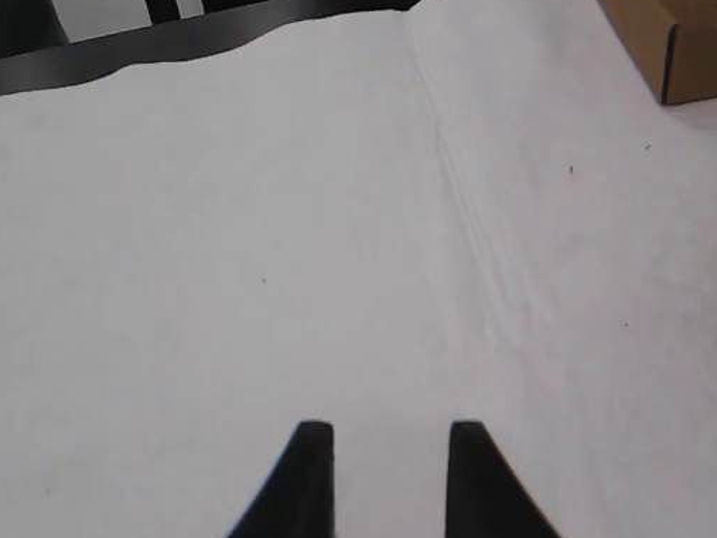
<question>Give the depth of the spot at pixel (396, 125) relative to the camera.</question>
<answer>0.413 m</answer>
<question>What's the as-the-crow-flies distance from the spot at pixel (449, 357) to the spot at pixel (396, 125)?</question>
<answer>0.180 m</answer>
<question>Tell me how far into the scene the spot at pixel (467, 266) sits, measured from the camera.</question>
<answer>0.320 m</answer>
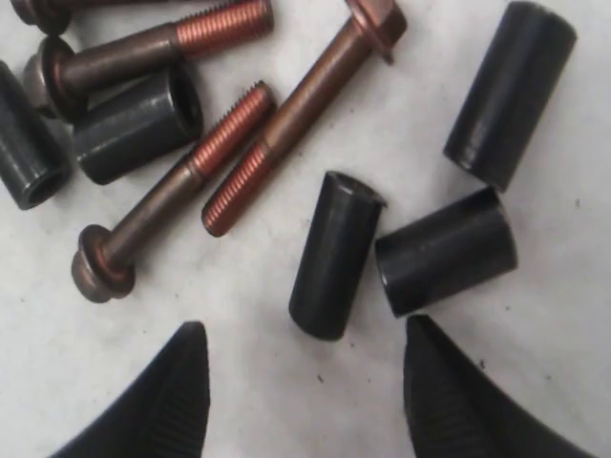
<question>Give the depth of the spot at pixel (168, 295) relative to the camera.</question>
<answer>0.146 m</answer>
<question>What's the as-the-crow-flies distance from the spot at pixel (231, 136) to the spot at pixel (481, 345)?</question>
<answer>0.089 m</answer>
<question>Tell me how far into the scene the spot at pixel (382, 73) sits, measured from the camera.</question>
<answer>0.125 m</answer>
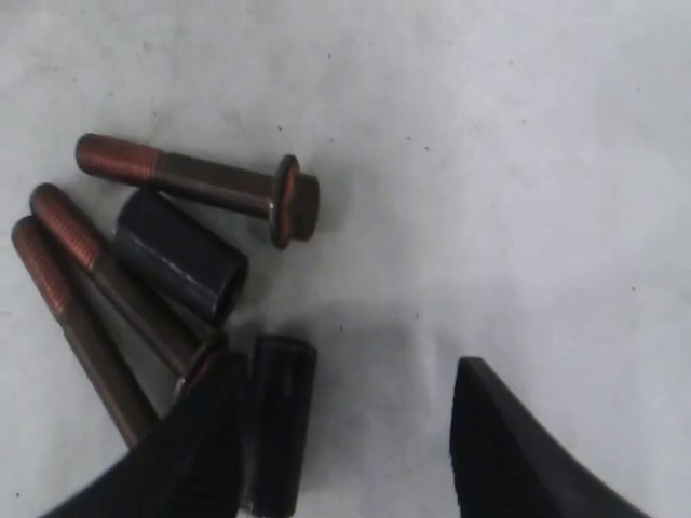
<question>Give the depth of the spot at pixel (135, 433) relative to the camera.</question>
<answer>0.128 m</answer>
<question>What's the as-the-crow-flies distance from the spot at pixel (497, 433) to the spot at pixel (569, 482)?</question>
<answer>0.015 m</answer>
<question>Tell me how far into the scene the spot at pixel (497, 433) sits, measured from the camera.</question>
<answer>0.092 m</answer>
